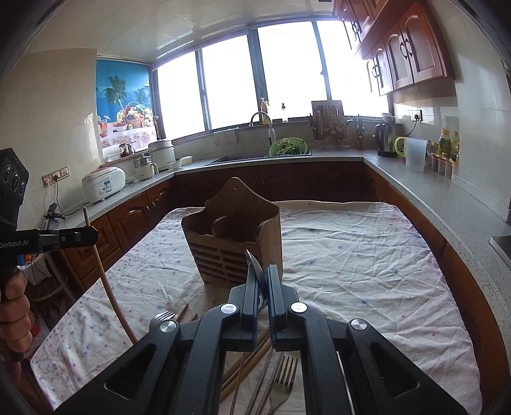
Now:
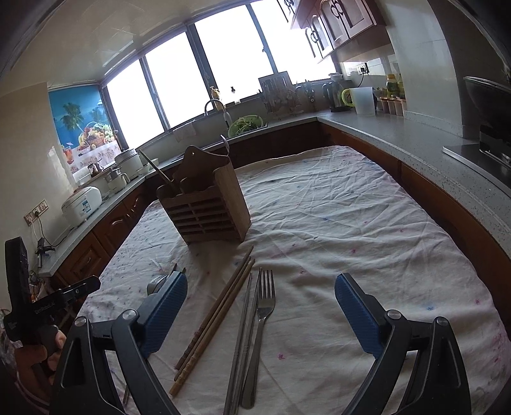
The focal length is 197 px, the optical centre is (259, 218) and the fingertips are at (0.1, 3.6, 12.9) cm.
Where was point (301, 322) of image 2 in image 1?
out of view
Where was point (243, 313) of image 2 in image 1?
[254, 393]
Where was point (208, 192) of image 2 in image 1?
[245, 246]
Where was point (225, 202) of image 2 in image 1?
[262, 264]
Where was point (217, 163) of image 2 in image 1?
[261, 209]
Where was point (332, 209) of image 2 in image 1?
[372, 291]
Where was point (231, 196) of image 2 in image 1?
[270, 255]
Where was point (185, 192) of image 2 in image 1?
[216, 235]
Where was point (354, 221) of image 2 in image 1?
[392, 312]
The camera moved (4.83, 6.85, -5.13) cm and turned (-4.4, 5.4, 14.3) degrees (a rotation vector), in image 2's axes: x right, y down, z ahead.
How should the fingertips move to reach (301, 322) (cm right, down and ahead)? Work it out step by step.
Same point in image 1: out of view, so can't triangulate
Depth ~ 19.6 cm
Right of the camera ~ 4.6 cm
Down from the camera ~ 11.6 cm
From the fingertips = (right, down, depth) - fingertips = (4.6, 11.6, 19.6) - (0.1, 3.6, 12.9) = (4.5, 8.0, 6.7) cm
Between the fingers? no
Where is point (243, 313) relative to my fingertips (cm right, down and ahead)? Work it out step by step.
Same point in image 1: (254, 393)
Lens distortion: too large to triangulate
Depth ~ 22.9 cm
Right of the camera ~ -2.1 cm
Down from the camera ~ 12.0 cm
From the fingertips = (right, down, depth) - fingertips = (-2.1, 12.0, 22.9) - (0.1, 3.6, 12.9) = (-2.2, 8.4, 10.0) cm
Between the fingers? no
